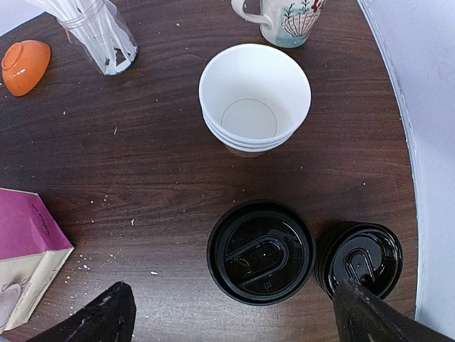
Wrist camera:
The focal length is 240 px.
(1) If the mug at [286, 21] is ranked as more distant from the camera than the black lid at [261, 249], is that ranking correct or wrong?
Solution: correct
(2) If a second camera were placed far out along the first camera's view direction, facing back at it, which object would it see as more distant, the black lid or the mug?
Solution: the black lid
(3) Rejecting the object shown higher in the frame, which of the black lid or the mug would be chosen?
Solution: the black lid
